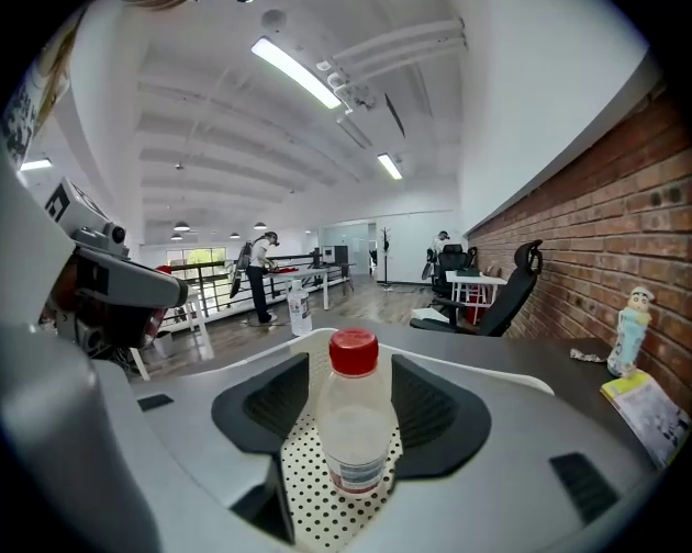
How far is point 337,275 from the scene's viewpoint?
18.904 feet

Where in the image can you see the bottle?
(352, 424)

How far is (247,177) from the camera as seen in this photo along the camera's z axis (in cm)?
392.0

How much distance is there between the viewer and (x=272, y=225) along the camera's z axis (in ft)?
21.966

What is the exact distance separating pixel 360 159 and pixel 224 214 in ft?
18.278

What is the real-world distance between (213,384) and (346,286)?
489.4cm

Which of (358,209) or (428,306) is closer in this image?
(428,306)

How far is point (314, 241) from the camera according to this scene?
18.381 feet

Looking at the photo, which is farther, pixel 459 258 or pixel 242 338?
pixel 459 258

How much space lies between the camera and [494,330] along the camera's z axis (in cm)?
62.6

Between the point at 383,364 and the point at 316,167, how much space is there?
207.24 inches

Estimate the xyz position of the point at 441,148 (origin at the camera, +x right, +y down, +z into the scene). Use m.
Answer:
(1.943, -2.611, 2.586)

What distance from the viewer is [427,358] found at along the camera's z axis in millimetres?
204

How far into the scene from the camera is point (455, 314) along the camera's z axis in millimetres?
1173

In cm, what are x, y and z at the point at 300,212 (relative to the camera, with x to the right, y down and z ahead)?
(-179.9, -253.5, 614.3)

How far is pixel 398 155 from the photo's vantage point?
9.622 ft

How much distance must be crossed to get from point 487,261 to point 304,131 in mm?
3902

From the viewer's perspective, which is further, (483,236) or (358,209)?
(358,209)
